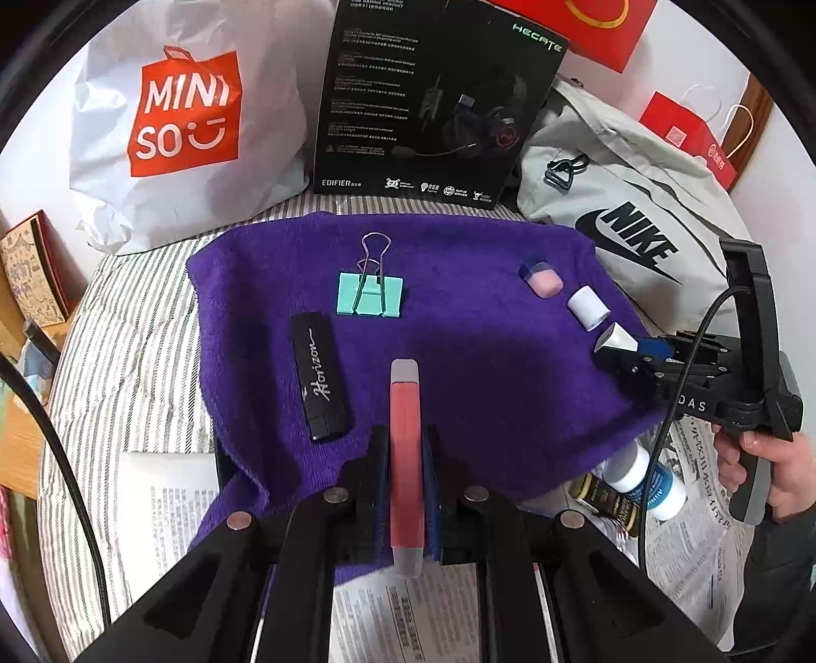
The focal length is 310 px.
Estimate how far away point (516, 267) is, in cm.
26.7
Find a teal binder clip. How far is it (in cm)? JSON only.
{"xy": [370, 296], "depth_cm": 19.9}
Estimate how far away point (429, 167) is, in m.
0.276
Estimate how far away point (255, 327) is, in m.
0.176
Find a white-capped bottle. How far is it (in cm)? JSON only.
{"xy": [638, 478], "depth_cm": 15.1}
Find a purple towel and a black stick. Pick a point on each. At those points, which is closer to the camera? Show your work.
Purple towel: pixel (485, 367), depth ≈ 20.3 cm
Black stick: pixel (322, 375), depth ≈ 16.4 cm
Depths: 16.4 < 20.3
Answer: black stick
